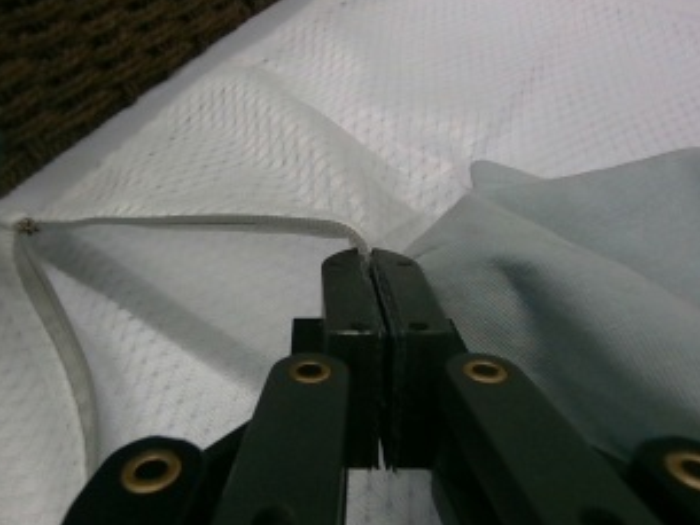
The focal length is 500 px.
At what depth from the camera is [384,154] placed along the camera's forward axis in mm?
217

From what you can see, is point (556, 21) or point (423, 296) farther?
point (556, 21)

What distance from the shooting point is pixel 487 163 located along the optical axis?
0.693 feet

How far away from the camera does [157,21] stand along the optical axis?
238 millimetres

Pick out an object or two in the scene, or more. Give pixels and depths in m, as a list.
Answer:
- grey cloth (643,246): 0.179 m
- drawstring (184,225): 0.189 m

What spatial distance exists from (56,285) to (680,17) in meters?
0.346

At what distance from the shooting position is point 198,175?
8.14 inches

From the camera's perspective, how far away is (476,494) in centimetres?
6.5

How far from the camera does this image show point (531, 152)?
218 millimetres

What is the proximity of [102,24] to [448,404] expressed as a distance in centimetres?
22.9

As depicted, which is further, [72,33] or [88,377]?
[72,33]

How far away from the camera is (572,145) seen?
0.221m

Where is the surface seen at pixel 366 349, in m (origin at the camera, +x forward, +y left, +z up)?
(0.078, -0.002, -0.014)

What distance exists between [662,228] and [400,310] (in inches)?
5.66

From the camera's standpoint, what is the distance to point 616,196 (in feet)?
0.622

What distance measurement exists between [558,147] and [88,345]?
0.663ft

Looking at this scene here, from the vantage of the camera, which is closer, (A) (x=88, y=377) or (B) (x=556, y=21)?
(A) (x=88, y=377)

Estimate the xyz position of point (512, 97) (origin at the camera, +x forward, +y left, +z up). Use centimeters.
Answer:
(24.2, -7.8, 7.9)
